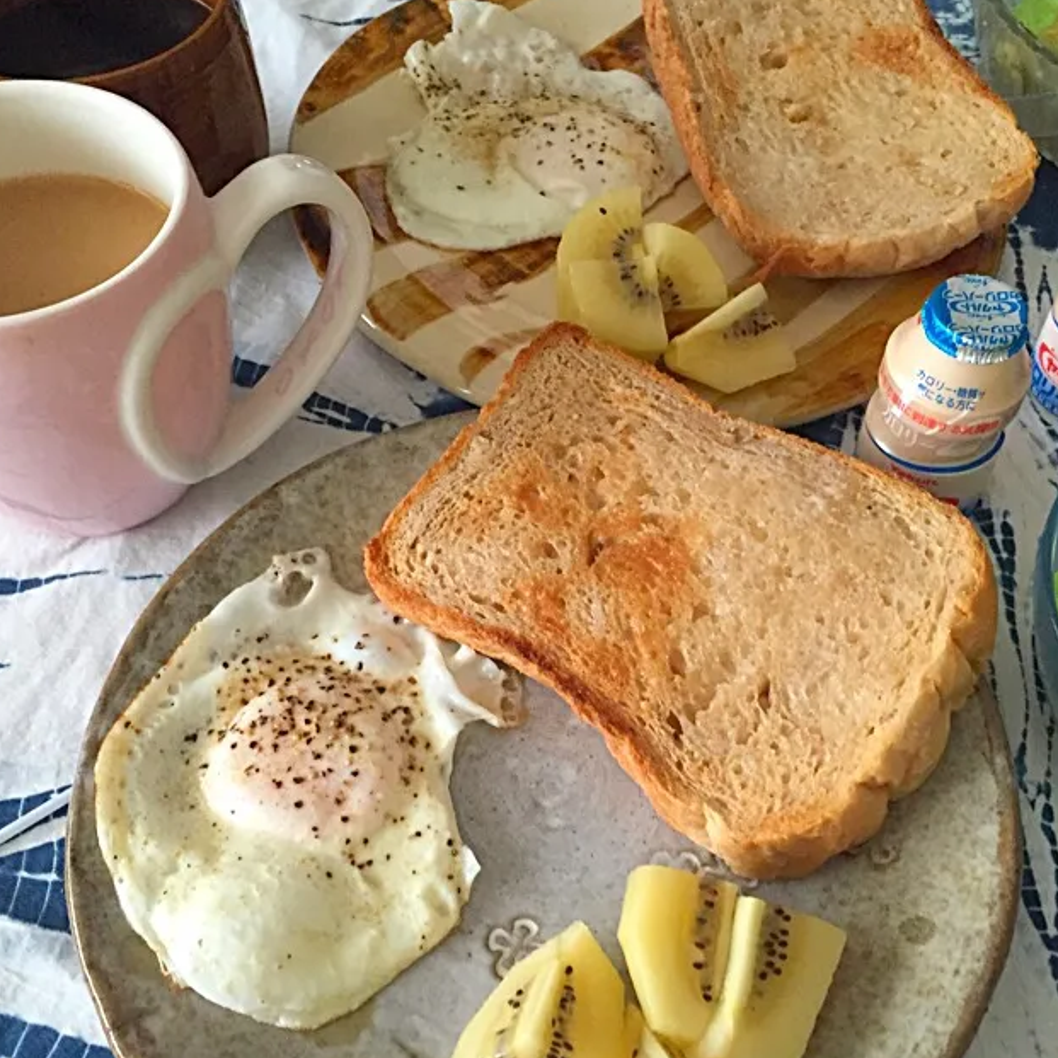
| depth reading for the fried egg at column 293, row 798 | 396 millimetres |
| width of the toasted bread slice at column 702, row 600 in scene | 129 millimetres |
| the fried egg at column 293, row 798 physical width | 80 millimetres |
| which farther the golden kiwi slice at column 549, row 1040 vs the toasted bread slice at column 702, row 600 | the toasted bread slice |
